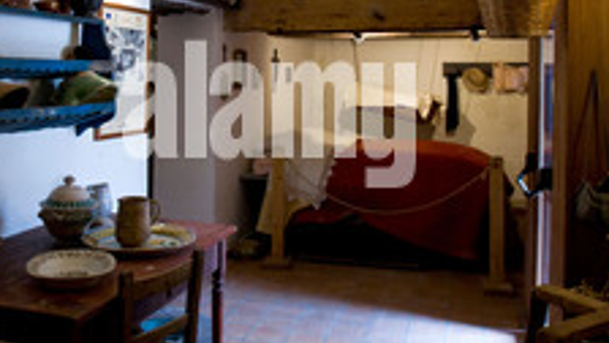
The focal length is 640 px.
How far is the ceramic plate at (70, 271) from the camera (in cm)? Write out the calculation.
Edge pixels: (25, 269), (116, 269)
True size ≈ 30.4 cm
Apparent size = 116 − 25 = 91 px
Distance = focal length × true size / apparent size = 640 × 30.4 / 91 = 213.8 cm
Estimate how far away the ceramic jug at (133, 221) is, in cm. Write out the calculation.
Edge pixels: (135, 195), (135, 248)
True size ≈ 19.6 cm
Apparent size = 248 − 195 = 53 px
Distance = focal length × true size / apparent size = 640 × 19.6 / 53 = 236.7 cm
